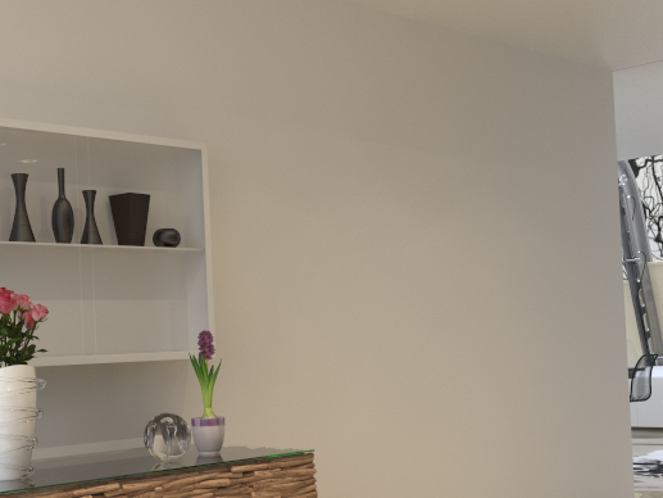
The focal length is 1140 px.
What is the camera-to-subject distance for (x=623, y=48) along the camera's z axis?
7362mm

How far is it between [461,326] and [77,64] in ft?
9.22

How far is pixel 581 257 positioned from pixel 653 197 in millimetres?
6206

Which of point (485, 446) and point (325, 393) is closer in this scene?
point (325, 393)

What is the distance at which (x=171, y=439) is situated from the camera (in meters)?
3.99

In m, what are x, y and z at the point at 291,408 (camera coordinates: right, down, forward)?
(-0.19, 0.76, 5.38)

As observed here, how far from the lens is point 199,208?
4819 mm

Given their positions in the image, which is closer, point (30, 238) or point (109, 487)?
point (109, 487)

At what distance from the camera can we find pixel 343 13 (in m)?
5.92

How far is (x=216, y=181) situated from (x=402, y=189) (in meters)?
1.36

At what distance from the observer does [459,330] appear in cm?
645

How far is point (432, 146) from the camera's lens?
6.41 m

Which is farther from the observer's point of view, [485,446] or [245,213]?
[485,446]

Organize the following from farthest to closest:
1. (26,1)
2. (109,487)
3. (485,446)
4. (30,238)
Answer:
1. (485,446)
2. (26,1)
3. (30,238)
4. (109,487)

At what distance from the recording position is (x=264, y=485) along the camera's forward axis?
4.11 meters

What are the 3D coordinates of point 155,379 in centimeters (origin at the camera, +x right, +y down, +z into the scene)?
(-74, 55, 477)

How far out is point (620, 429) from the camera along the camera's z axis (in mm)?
7705

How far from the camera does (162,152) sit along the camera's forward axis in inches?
185

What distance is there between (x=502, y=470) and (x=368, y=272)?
1586 mm

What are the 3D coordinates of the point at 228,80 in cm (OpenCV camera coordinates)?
(-47, -77, 526)

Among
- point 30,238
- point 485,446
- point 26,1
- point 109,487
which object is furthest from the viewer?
point 485,446

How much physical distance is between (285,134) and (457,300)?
1.56 m

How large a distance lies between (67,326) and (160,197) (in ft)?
2.37
